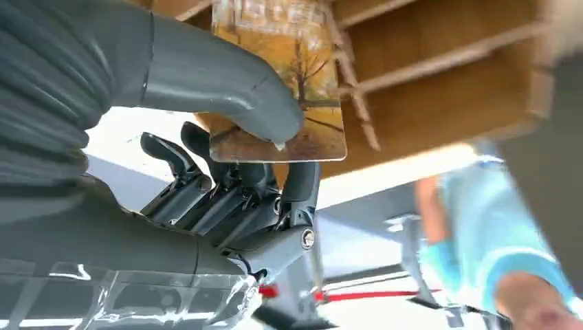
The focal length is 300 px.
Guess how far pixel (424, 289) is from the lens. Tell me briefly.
Close to 3.16 meters.
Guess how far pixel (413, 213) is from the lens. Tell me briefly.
Close to 3.51 meters.
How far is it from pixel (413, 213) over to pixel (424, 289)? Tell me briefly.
roughly 0.84 meters
